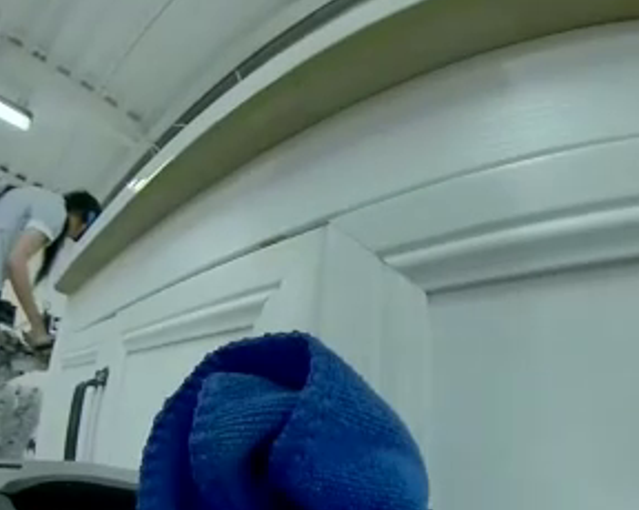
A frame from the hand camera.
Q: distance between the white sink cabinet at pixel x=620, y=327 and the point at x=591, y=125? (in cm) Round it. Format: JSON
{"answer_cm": 9}
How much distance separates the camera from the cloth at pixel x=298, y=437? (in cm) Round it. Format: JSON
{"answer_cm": 7}
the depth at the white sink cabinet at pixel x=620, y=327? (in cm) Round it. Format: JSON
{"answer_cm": 8}
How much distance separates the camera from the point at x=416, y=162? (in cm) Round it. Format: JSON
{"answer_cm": 17}
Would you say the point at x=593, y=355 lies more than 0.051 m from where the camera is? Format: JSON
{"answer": true}
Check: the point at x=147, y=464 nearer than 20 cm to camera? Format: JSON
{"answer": true}
